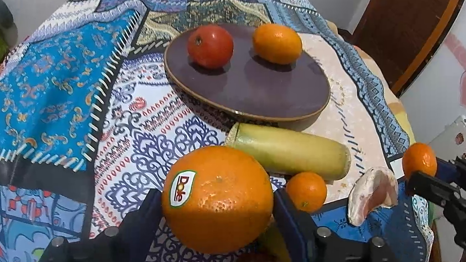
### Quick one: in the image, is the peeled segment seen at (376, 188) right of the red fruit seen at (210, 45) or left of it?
Right.

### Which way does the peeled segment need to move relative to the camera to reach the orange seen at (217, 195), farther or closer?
Closer.

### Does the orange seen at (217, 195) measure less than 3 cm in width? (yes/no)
No.

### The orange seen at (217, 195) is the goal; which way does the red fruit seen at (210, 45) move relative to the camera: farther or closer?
Closer.

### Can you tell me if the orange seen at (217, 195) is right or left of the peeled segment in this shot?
Left.

